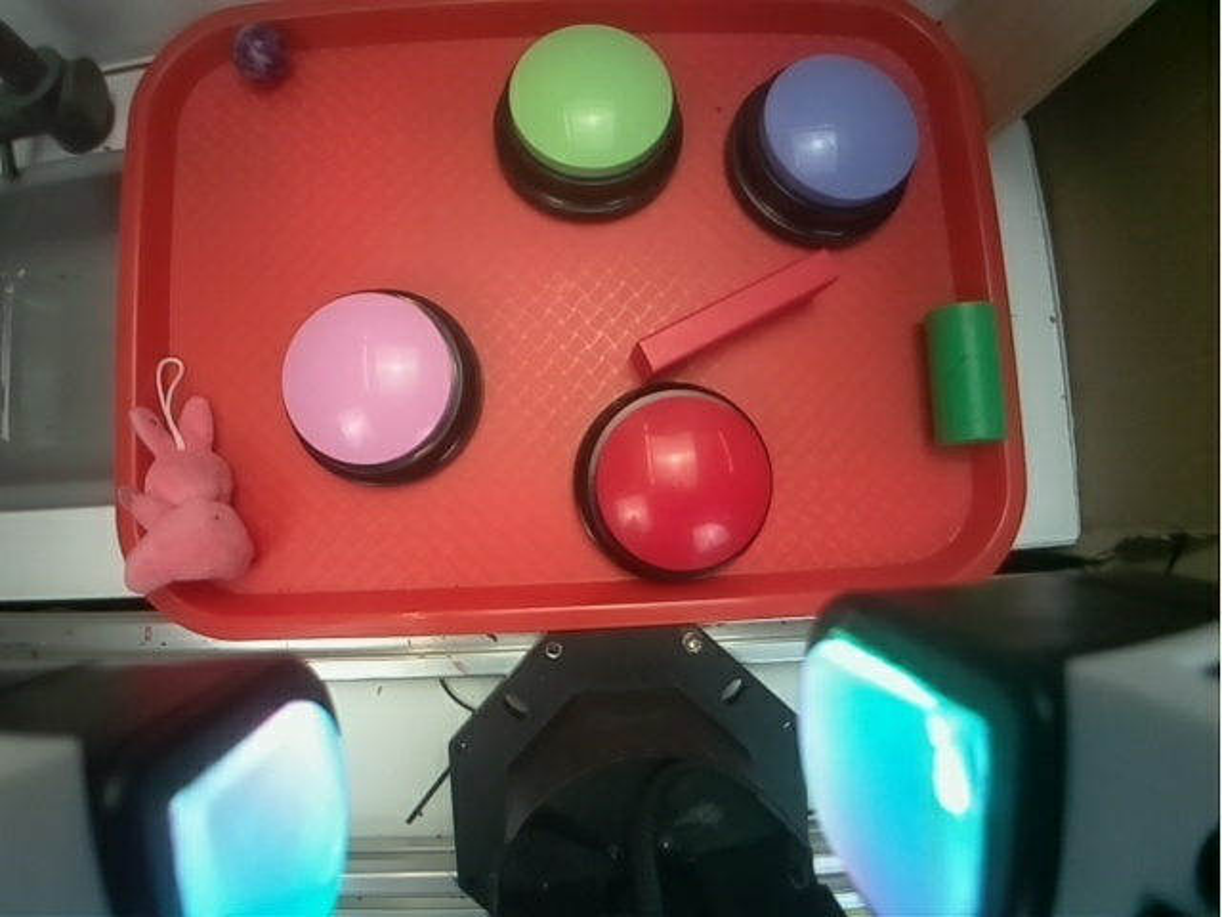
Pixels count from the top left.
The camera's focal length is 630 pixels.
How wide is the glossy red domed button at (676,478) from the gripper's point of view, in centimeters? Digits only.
8.2

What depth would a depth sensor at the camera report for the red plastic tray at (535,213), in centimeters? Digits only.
29.5

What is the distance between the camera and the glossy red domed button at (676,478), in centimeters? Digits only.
25.4

